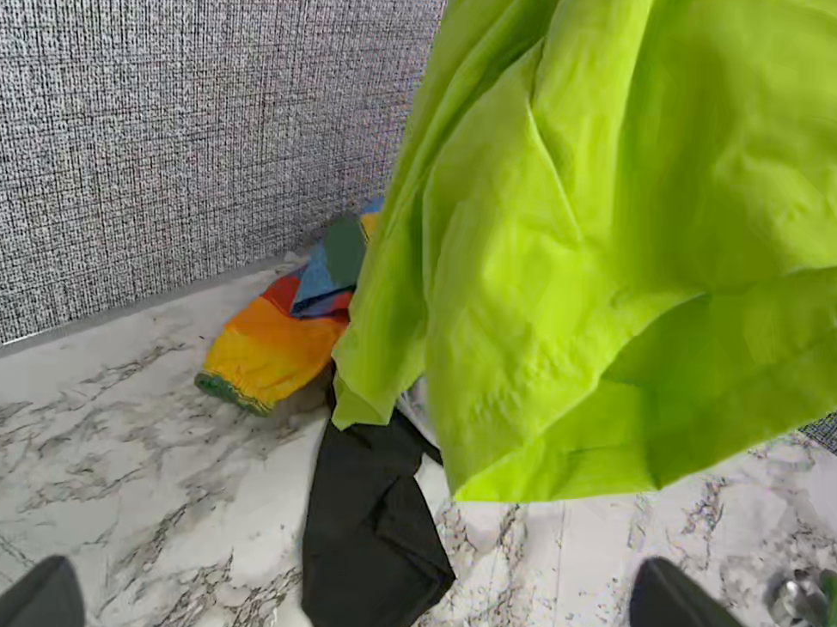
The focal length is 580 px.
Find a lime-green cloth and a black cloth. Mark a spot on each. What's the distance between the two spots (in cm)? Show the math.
Lime-green cloth: at (763, 83), depth ≈ 17.3 cm
Black cloth: at (379, 574), depth ≈ 42.5 cm
Gap across the image ≈ 28.7 cm
Depth gap = 42.5 − 17.3 = 25.2 cm
Distance = √(gap across the image² + depth gap²) = √(28.7² + 25.2²) = 38.2 cm
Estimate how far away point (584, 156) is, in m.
0.184
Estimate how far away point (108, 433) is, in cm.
48.3
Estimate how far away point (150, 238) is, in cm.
63.1
